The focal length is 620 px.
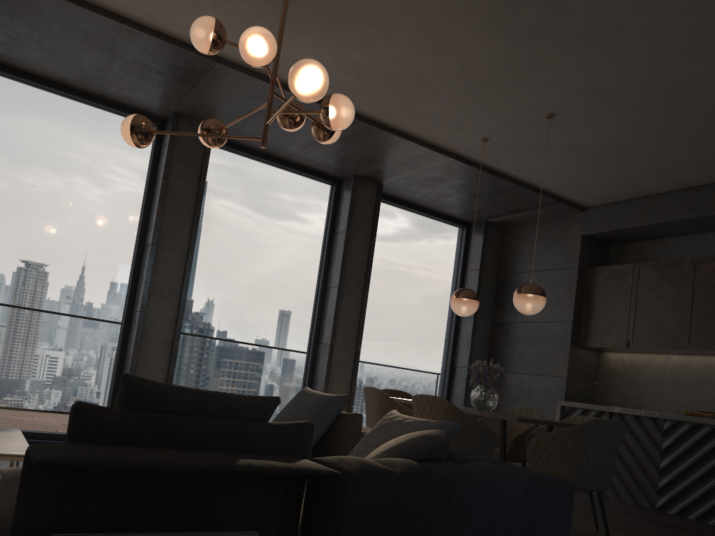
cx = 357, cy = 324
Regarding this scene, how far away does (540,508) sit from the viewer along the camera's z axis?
2355 millimetres

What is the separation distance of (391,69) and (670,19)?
1.76m

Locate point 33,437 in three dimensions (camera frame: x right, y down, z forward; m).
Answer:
(-2.67, 0.94, 5.08)

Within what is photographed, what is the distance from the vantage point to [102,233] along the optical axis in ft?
17.8

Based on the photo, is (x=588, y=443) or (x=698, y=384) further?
(x=698, y=384)

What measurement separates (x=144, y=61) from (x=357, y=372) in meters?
3.71

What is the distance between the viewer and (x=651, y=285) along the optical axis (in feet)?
19.8

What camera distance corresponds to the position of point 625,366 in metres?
6.51

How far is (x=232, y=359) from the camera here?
19.9ft

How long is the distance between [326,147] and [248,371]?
7.57 feet

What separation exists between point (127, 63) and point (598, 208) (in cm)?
474

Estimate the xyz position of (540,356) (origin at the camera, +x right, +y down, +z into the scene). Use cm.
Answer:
(204, 36, 685)

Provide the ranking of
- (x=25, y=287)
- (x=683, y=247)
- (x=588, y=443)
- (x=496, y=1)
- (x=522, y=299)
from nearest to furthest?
(x=496, y=1) < (x=588, y=443) < (x=522, y=299) < (x=25, y=287) < (x=683, y=247)

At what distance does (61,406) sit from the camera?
5235mm

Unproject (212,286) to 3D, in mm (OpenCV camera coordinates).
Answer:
(-1398, -367, 5952)

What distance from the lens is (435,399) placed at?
13.0ft

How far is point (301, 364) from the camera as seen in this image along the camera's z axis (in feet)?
21.2

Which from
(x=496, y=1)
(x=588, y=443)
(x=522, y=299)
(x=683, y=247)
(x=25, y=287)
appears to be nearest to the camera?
(x=496, y=1)

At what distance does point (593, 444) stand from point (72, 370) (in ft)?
13.7

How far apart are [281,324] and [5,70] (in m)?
3.22

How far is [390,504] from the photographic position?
1.98 metres

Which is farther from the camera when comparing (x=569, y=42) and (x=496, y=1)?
(x=569, y=42)

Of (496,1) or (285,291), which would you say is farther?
(285,291)
